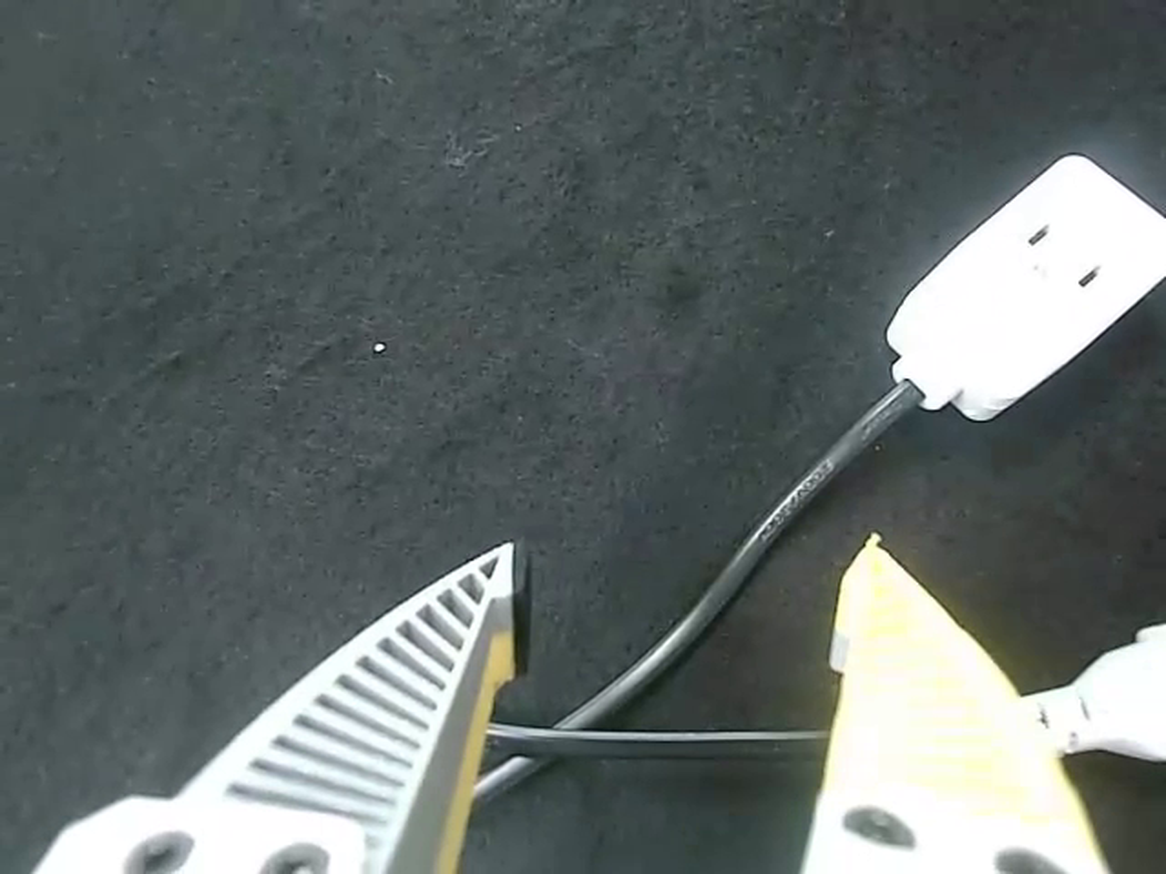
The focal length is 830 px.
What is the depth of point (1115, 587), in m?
0.157
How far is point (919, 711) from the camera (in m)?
0.091
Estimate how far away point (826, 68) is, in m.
0.194
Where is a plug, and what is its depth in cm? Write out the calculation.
Pixel: (1070, 254)
Edge pixels: (918, 387), (1136, 196)
Size in the image = √((1136 - 918)² + (387 - 196)²) = 290 px
True size ≈ 5.5 cm
Depth = focal length × true size / size in the image = 830 × 5.5 / 290 = 15.7 cm
